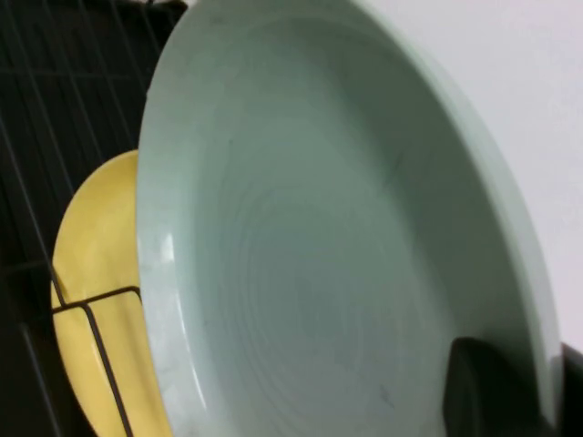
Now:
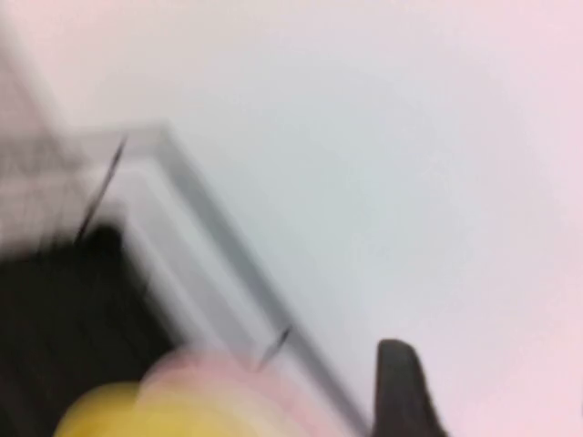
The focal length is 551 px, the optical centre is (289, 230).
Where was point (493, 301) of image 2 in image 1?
[547, 230]
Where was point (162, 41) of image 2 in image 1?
out of view
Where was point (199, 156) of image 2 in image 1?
out of view
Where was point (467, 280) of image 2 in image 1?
[530, 202]
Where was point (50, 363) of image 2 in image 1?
[79, 145]
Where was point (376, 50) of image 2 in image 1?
out of view
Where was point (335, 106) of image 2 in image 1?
out of view
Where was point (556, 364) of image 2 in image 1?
out of view
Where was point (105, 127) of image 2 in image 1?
out of view
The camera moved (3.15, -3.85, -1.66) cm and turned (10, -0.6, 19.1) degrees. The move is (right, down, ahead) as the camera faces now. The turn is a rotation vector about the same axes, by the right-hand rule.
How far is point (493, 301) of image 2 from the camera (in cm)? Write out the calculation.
Same point in image 1: (547, 230)
Lens distortion: small
With the camera's turn undone = (547, 230) rotated by (-10, 0.6, -19.1) degrees = (556, 239)
Disparity in x = 556 - 493 = 63 px
Pixels from centre = 556 - 289 = 267 px
Depth = (focal length * move right - pixels from centre * move ahead) / disparity = (551 * 3.15 - 267 * (-1.66)) / 63 = (1735.65 - (-443.22)) / 63 = 2178.87 / 63 = 34.6 cm
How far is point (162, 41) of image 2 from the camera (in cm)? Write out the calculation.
Same point in image 1: out of view, so can't triangulate
Depth by eye: about 45.9 cm
